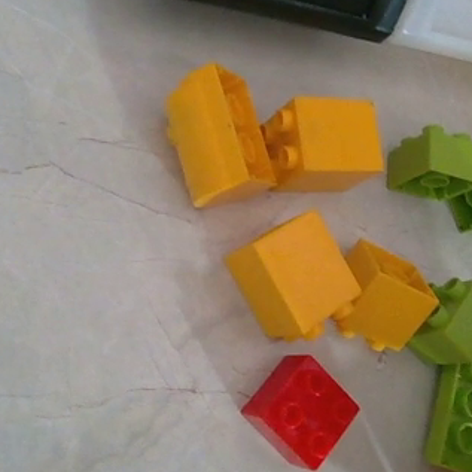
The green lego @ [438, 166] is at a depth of 25.5 cm.
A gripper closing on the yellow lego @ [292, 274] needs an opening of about 4.1 cm.
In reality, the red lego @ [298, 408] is 3.6 cm wide.
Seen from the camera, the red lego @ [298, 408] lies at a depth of 21.6 cm.
